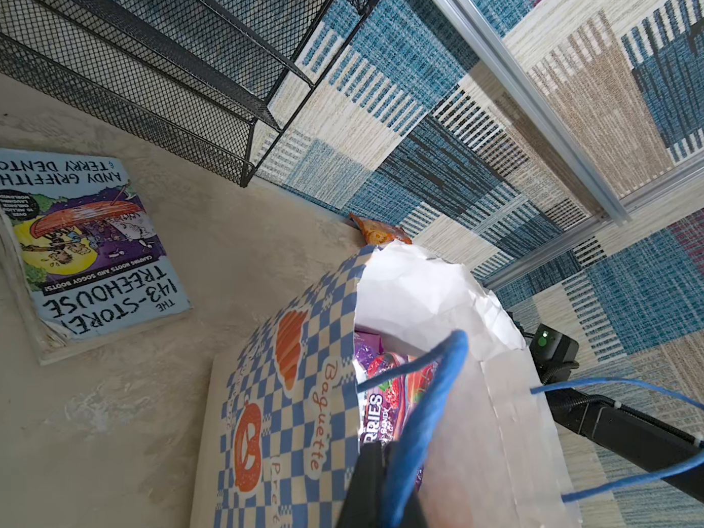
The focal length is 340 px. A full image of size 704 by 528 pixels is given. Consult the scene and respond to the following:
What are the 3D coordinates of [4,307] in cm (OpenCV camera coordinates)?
(-30.4, 3.6, 32.6)

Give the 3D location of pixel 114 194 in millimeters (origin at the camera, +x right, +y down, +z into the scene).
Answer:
(-267, -74, 412)

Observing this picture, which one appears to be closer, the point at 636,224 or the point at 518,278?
the point at 636,224

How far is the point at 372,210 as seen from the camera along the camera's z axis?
73.6cm

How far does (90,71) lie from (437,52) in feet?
1.47

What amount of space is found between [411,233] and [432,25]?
425 millimetres

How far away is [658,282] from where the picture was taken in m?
0.69

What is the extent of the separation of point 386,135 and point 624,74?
401 mm

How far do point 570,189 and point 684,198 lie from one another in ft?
0.80

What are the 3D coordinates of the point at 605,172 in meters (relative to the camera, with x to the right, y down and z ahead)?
(0.553, -0.188, 0.692)

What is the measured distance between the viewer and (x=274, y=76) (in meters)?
0.47

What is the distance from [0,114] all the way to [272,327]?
0.40 metres

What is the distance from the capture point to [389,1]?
1.434 feet

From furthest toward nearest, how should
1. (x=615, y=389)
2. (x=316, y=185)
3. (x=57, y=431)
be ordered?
(x=615, y=389), (x=316, y=185), (x=57, y=431)

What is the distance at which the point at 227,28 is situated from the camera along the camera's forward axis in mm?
437

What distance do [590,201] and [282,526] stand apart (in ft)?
2.96

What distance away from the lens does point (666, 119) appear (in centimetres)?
59.4

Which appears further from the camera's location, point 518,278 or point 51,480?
point 518,278

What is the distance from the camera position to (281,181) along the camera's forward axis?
2.127ft

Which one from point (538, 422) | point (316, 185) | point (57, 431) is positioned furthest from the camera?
point (316, 185)

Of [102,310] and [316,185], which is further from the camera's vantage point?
[316,185]

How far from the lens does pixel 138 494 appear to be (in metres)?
0.32

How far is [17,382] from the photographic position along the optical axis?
1.012 ft
